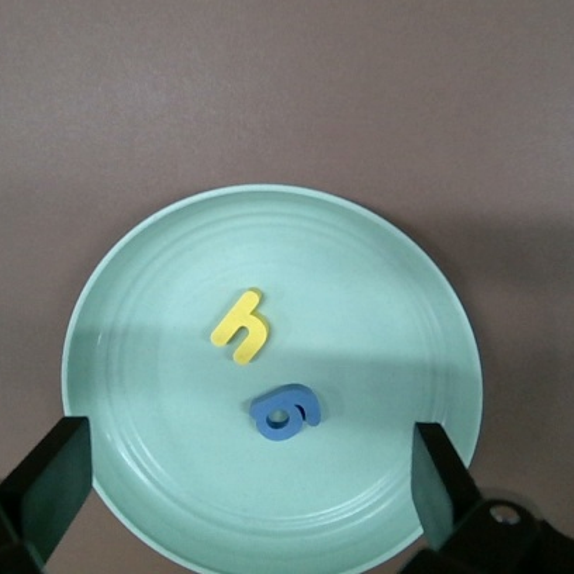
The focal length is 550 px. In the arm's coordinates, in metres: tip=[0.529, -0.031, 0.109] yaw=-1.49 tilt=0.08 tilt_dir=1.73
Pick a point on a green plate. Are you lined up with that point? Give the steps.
Green plate: pixel (365, 317)
Spot straight below the gripper: (283, 344)
Error right in the picture ≈ 0.040 m
Error up in the picture ≈ 0.014 m
Picture right, in the arm's axes = (cos(yaw), sin(yaw)) = (cos(-1.49), sin(-1.49)) = (0.081, -0.997)
Picture up, in the arm's axes = (-sin(yaw), cos(yaw)) = (0.997, 0.081)
Move = error right × picture right + error up × picture up = 0.040 × (0.081, -0.997) + 0.014 × (0.997, 0.081) = (0.017, -0.039) m
New position = tip + move = (0.529, -0.031) + (0.017, -0.039) = (0.546, -0.070) m
Distance to move = √(0.017² + (-0.039)²) = 0.043 m
Lined up (within 0.02 m)? 0.043 ≥ 0.02, so no
